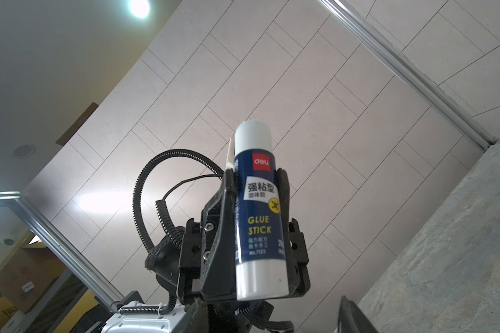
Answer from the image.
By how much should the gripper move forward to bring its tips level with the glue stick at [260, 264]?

~16 mm

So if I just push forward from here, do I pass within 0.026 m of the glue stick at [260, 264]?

yes

